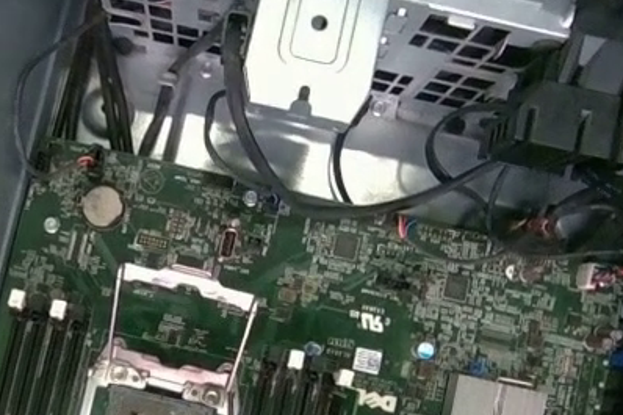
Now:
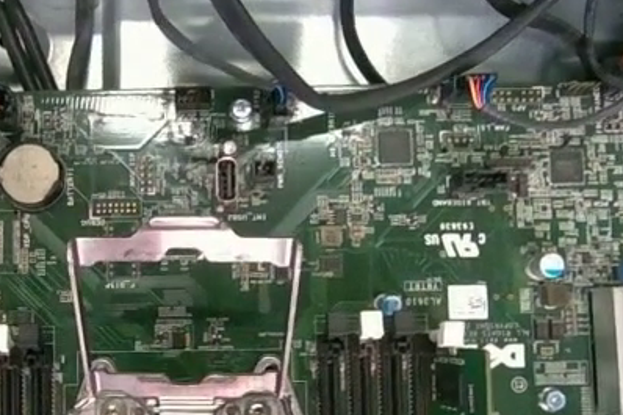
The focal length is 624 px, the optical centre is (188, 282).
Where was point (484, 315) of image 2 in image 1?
[376, 372]
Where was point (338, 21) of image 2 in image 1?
[333, 150]
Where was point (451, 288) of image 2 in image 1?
[359, 349]
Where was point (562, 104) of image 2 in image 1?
[464, 245]
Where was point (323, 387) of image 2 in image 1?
[257, 392]
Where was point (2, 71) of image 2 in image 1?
[98, 128]
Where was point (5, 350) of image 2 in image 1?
[60, 317]
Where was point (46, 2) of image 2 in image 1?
[138, 85]
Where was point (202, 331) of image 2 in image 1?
[189, 336]
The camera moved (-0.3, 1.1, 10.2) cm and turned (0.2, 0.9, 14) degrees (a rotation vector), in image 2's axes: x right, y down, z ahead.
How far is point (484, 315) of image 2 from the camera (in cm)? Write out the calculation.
Match in image 1: (376, 372)
Lens distortion: small
Without the rotation = (376, 372) rotated by (-0.2, -0.9, -14) degrees = (382, 327)
Disparity in x = 382 − 484 = -102 px
Pixels from centre = 382 − 188 = 194 px
Depth = (focal length × move right − pixels from centre × move ahead) / disparity = (624 × (-0.3) − 194 × 10.2) / (-102) = (-187.2 − 1978.8) / (-102) = -2166 / (-102) = 21.2 cm
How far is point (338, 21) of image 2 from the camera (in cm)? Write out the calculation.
Match in image 1: (333, 150)
Lens distortion: small
Without the rotation = (333, 150) rotated by (-0.2, -0.9, -14) degrees = (287, 123)
Disparity in y = 123 − 21 = 102 px
Pixels from centre = 123 − 282 = -159 px
Depth = (focal length × move down − pixels from centre × move ahead) / disparity = (624 × 1.1 − (-159) × 10.2) / 102 = (686.4 − (-1621.8)) / 102 = 2308.2 / 102 = 22.6 cm
